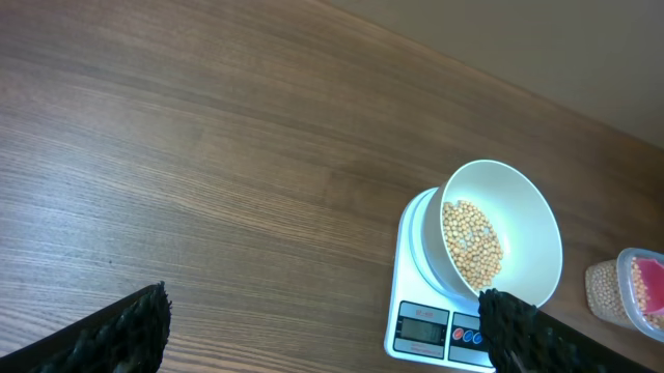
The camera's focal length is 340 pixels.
Query: What lateral offset separates the bowl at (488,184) from the gripper's fingertips, in millimetres? A rough figure will do.
Result: right: 192
Query: What vertical correction in the tool frame aligns the tool tip with the small white scale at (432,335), in millimetres? A rough figure will do.
Result: down: 252
Query: Does the small white scale appear on the right-hand side relative to the gripper? True or false?
Result: True
